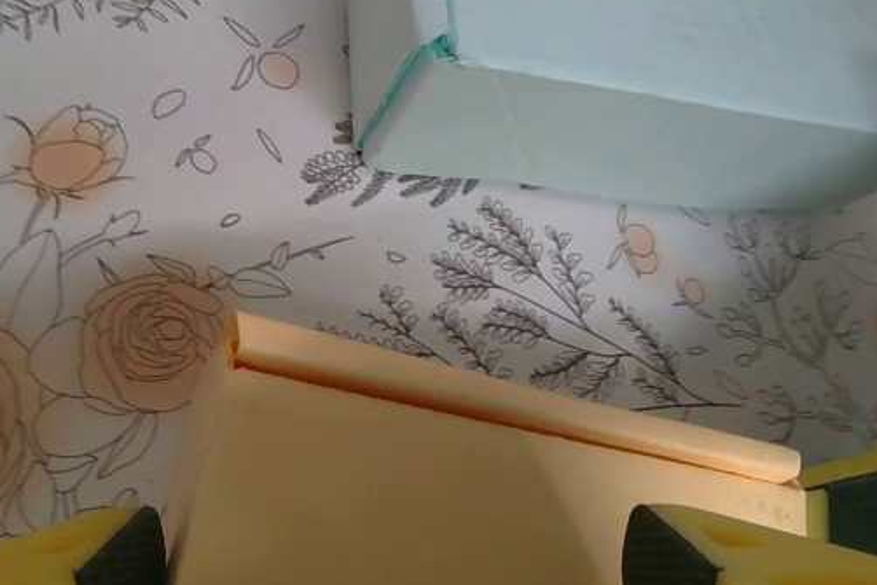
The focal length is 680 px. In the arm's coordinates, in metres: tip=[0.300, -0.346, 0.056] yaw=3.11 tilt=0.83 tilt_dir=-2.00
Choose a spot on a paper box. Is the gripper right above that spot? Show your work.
Paper box: at (689, 35)
Going straight down, the gripper lands at: (396, 538)
Offset right in the image ≈ 0.063 m
Offset up in the image ≈ 0.094 m
Image right, in the arm's axes = (cos(yaw), sin(yaw)) = (cos(3.11), sin(3.11)) = (-1.000, 0.032)
Image up, in the arm's axes = (-sin(yaw), cos(yaw)) = (-0.032, -1.000)
Move = offset right * image right + offset up * image up = 0.063 * (-1.000, 0.032) + 0.094 * (-0.032, -1.000) = (-0.066, -0.092) m
New position = tip + move = (0.300, -0.346) + (-0.066, -0.092) = (0.234, -0.438) m
Distance to move = sqrt((-0.066)^2 + (-0.092)^2) = 0.113 m
Lined up (within 0.02 m)? 0.113 >= 0.02, so no
